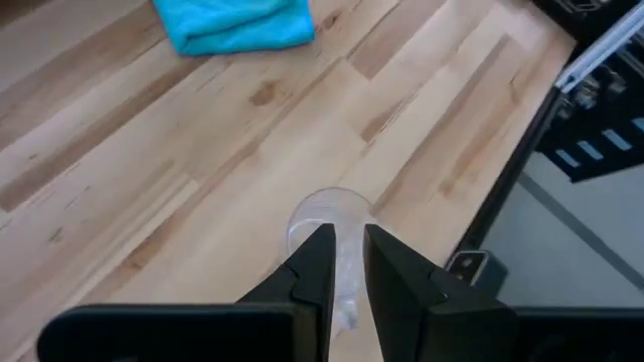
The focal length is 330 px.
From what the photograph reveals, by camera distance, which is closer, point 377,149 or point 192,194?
point 192,194

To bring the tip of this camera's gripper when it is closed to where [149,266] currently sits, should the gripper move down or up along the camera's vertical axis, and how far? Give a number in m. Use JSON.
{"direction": "down", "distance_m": 0.047}

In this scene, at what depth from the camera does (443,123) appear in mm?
385

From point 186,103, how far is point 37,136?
120 mm

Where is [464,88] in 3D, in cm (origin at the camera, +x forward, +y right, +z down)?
(41.2, 17.8, -12.1)

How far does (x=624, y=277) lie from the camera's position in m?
1.33

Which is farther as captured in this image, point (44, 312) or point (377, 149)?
point (377, 149)

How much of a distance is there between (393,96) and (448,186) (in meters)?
0.12

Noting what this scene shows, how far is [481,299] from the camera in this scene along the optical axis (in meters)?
0.06

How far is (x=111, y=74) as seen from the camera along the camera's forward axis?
0.970ft

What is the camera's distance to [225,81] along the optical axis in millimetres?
328

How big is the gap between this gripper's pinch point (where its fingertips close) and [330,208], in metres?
0.20

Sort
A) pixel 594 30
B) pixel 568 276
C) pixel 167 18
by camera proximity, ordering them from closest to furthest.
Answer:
1. pixel 167 18
2. pixel 594 30
3. pixel 568 276

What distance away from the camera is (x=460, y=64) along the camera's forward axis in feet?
1.39

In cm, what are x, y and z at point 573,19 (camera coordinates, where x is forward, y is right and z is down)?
(47.3, 36.5, -24.2)

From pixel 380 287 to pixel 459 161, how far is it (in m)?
0.33

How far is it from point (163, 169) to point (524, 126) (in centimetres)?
42.9

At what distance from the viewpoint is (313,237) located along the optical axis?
3.68 inches

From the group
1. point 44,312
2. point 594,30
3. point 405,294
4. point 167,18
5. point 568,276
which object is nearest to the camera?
point 405,294

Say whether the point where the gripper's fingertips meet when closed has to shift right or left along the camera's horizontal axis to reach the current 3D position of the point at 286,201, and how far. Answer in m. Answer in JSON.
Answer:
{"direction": "left", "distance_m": 0.045}

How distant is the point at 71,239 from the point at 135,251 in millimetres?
47

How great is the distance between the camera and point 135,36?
31.3 centimetres

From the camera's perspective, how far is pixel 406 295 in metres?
0.07

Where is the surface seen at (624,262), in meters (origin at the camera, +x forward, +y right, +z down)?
(1.345, 1.252, 0.329)

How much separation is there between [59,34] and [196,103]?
0.13 meters

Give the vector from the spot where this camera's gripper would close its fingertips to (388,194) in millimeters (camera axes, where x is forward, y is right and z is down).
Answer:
(226, 56, -8)
